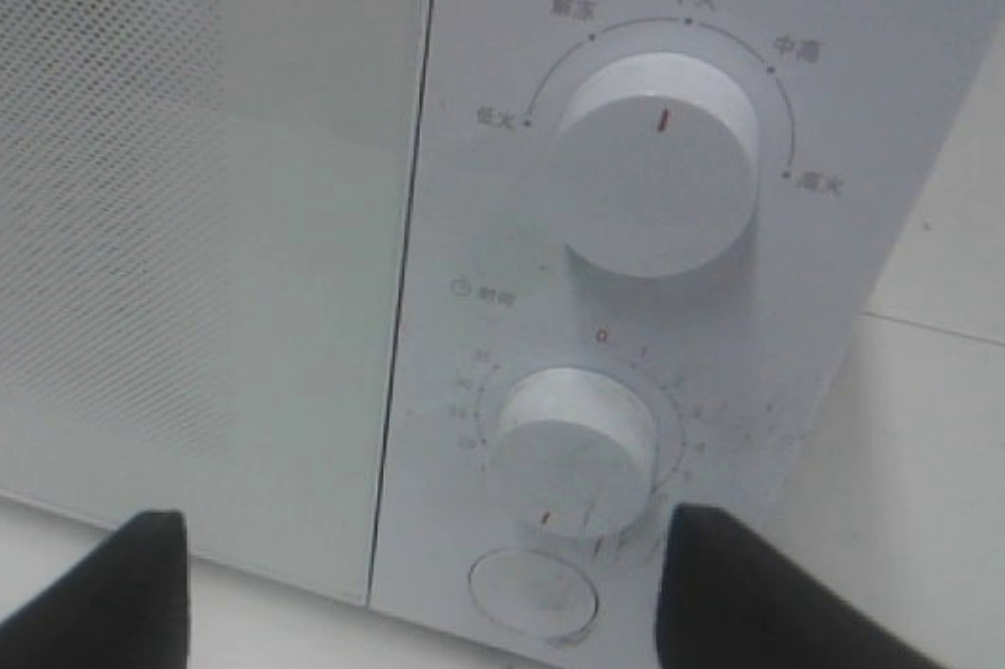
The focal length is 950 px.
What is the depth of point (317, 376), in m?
0.240
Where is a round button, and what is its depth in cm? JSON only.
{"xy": [525, 589], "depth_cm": 26.5}
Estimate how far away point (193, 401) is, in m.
0.259
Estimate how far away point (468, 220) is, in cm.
19.9
